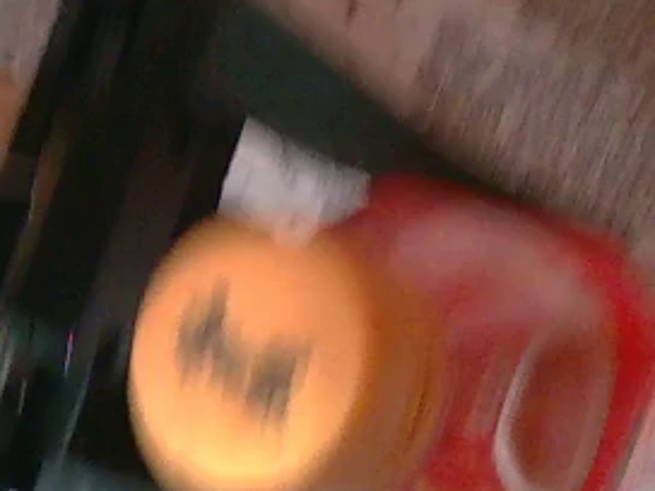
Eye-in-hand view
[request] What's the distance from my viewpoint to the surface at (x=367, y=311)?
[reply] 8.9 centimetres
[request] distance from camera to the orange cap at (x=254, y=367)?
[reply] 9.1 centimetres
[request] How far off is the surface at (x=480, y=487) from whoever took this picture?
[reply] 11.9 centimetres
